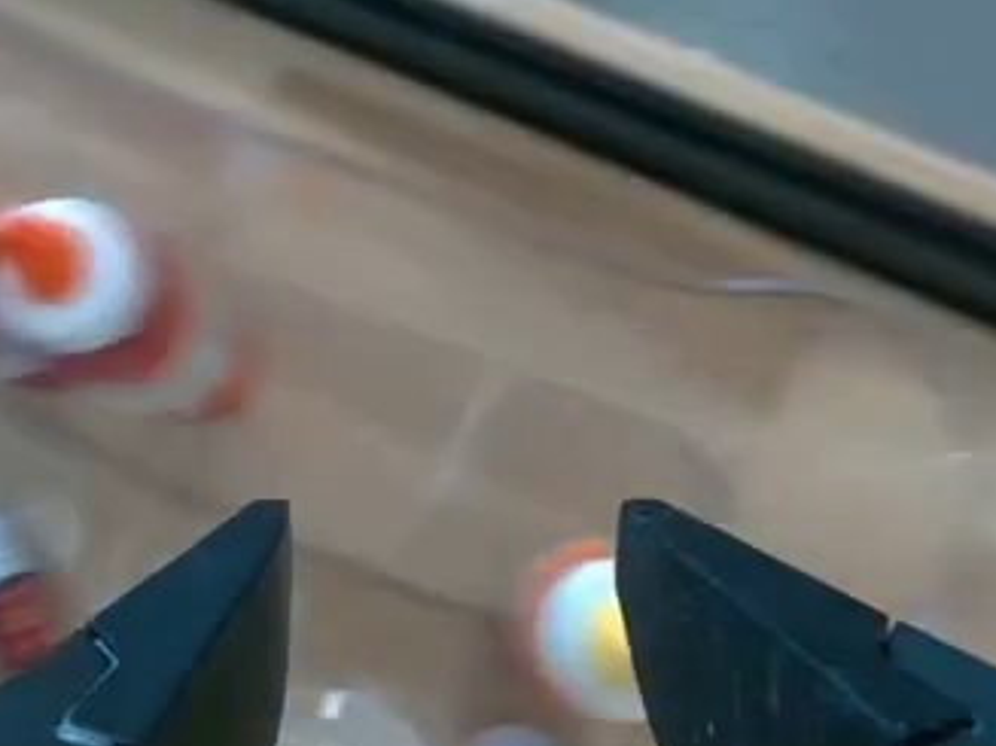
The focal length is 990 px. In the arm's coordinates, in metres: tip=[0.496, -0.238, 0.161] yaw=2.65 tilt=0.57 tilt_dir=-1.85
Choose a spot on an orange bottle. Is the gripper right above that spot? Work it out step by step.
Orange bottle: pixel (77, 281)
Where the gripper would land: (505, 576)
Gap right in the image ≈ -0.075 m
Gap up in the image ≈ 0.052 m
Image right, in the arm's axes = (cos(yaw), sin(yaw)) = (cos(2.65), sin(2.65)) = (-0.882, 0.472)
Image up, in the arm's axes = (-sin(yaw), cos(yaw)) = (-0.472, -0.882)
Move = gap right · image right + gap up · image up = -0.075 · (-0.882, 0.472) + 0.052 · (-0.472, -0.882) = (0.042, -0.081) m
New position = tip + move = (0.496, -0.238) + (0.042, -0.081) = (0.538, -0.319) m
Distance to move = √(0.042² + (-0.081)²) = 0.091 m
Lined up (within 0.02 m)? 0.091 ≥ 0.02, so no
